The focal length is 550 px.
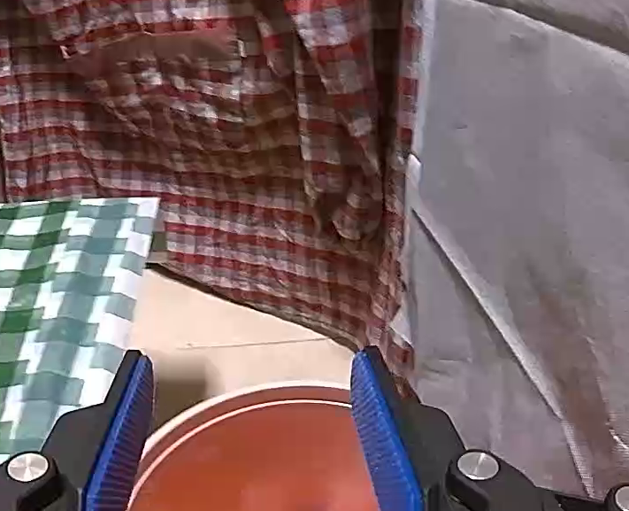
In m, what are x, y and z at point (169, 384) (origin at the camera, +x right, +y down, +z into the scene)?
(-0.201, 0.184, 0.733)

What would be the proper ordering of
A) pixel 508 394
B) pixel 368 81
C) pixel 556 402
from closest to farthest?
pixel 556 402 → pixel 508 394 → pixel 368 81

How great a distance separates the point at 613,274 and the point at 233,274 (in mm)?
672

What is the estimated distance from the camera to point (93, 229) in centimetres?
48.4

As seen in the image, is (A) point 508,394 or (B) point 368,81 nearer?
(A) point 508,394

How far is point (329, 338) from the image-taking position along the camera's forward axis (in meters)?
0.806

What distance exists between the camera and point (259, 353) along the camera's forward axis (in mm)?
785

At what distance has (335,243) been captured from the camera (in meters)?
0.648

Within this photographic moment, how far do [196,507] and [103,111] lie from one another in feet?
2.087

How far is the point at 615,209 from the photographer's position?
211 millimetres

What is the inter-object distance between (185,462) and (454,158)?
0.294 metres

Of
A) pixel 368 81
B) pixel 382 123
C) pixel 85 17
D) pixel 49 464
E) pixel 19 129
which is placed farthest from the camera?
pixel 19 129

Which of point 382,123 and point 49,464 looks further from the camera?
point 382,123

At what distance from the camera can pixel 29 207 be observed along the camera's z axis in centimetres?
51.5

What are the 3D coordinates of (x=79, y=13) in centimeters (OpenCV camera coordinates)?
(-33.1, -34.7, 67.1)

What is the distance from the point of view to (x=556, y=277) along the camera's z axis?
0.876 feet

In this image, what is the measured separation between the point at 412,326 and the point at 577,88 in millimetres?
315

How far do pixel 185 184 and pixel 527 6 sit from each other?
63.5 centimetres

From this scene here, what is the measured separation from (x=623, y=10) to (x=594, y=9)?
22mm

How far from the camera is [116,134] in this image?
2.662 feet

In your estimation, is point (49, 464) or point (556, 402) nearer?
point (49, 464)

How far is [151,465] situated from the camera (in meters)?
0.338

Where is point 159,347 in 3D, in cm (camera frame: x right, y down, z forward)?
(-23.0, 14.0, 78.7)
